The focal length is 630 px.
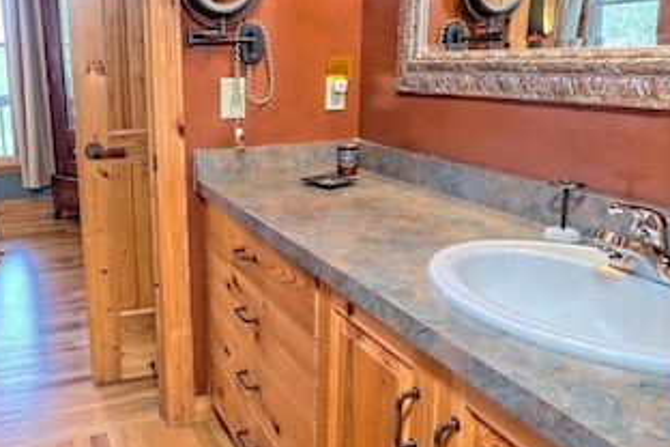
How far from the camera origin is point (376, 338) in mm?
1218

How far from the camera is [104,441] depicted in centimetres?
211

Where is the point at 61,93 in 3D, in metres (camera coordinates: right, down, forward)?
(-2.09, -0.99, 4.44)

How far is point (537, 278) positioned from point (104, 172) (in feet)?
5.26

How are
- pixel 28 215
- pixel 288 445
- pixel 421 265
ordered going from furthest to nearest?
pixel 28 215, pixel 288 445, pixel 421 265

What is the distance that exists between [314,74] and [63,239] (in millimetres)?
2828

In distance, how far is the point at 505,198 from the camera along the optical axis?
1.71 m

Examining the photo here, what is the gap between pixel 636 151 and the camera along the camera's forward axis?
1.40 meters

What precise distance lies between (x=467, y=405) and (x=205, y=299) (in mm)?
1357

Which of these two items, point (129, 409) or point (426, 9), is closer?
point (426, 9)

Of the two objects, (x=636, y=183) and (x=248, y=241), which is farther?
(x=248, y=241)

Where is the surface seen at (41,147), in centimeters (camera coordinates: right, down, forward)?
(-239, -62, 473)

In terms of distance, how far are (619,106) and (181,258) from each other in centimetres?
135

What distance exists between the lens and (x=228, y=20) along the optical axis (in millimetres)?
1980

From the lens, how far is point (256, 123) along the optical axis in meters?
2.13

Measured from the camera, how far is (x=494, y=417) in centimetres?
96

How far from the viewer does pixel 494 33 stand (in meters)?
1.73

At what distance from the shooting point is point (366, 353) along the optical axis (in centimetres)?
125

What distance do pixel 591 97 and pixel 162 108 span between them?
47.2 inches

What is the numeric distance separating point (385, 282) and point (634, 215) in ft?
1.61

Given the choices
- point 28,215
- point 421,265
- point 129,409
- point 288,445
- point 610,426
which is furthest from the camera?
point 28,215

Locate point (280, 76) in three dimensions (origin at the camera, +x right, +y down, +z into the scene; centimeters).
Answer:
(-20, -51, 213)
